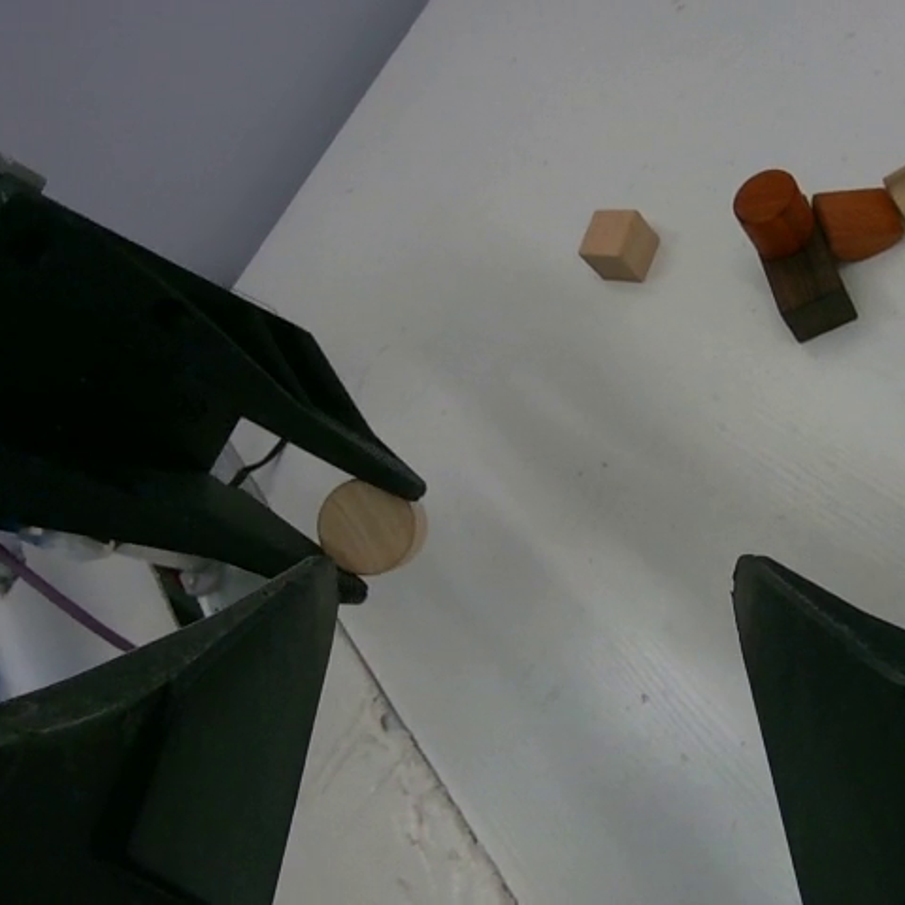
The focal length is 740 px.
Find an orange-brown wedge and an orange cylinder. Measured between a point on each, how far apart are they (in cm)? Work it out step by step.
Orange-brown wedge: pixel (856, 221), depth ≈ 33.4 cm
Orange cylinder: pixel (773, 206), depth ≈ 31.9 cm
Offset in the image plane ≈ 4.3 cm
Depth offset = 33.4 - 31.9 = 1.5 cm
Distance = √(offset in the image plane² + depth offset²) = √(4.3² + 1.5²) = 4.6 cm
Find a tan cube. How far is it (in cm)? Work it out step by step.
Location: (617, 246)
Edge pixels: (584, 232), (654, 256)
Apparent size = √((654 - 584)² + (256 - 232)²) = 74 px
Actual size ≈ 4.1 cm
Distance = focal length · actual size / apparent size = 740 · 4.1 / 74 = 41.0 cm
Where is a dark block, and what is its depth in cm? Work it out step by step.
Location: (809, 296)
Edge pixels: (793, 253), (825, 330)
Apparent size = √((825 - 793)² + (330 - 253)²) = 83 px
Actual size ≈ 3.8 cm
Distance = focal length · actual size / apparent size = 740 · 3.8 / 83 = 33.9 cm
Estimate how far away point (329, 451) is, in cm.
19.7
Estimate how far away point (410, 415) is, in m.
0.492
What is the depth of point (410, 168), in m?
0.584
